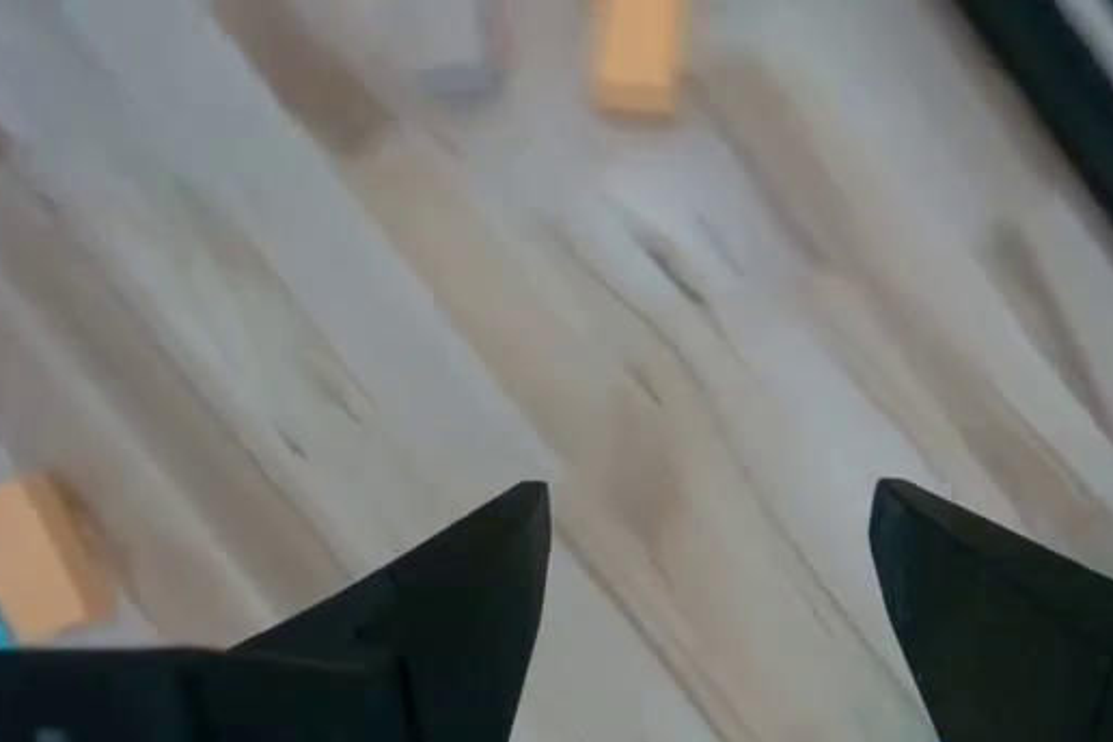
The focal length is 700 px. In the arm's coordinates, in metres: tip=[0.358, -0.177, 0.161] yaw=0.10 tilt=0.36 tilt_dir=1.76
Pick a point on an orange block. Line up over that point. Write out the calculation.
Orange block: pixel (44, 581)
Where the gripper would land: (688, 437)
Gap right in the image ≈ -0.248 m
Gap up in the image ≈ -0.056 m
Image right, in the arm's axes = (cos(yaw), sin(yaw)) = (cos(0.10), sin(0.10)) = (0.995, 0.100)
Image up, in the arm's axes = (-sin(yaw), cos(yaw)) = (-0.100, 0.995)
Move = gap right × image right + gap up × image up = -0.248 × (0.995, 0.100) + (-0.056) × (-0.100, 0.995) = (-0.241, -0.081) m
Target = tip + move = (0.358, -0.177) + (-0.241, -0.081) = (0.117, -0.258) m
Distance to move = √((-0.241)² + (-0.081)²) = 0.254 m
Lined up before moving (within 0.02 m)? 0.254 ≥ 0.02, so no
